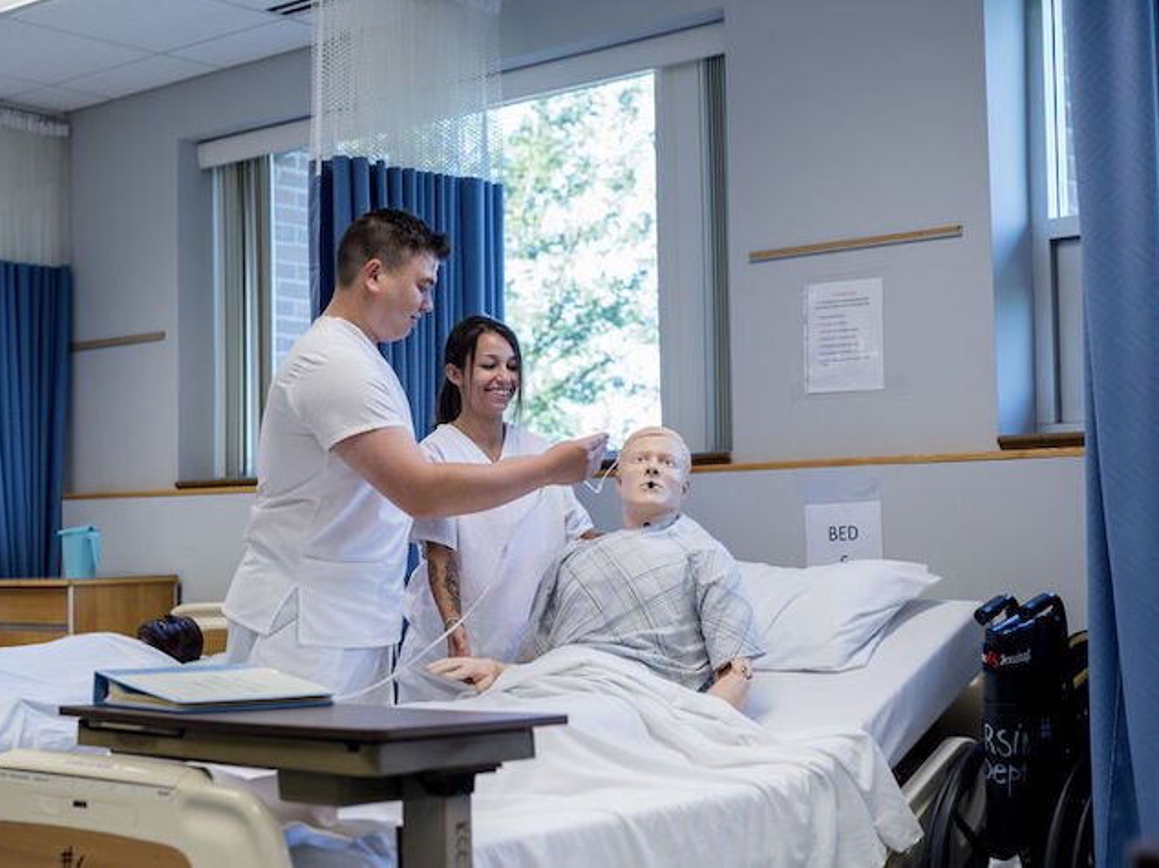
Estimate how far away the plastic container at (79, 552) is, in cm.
609.8
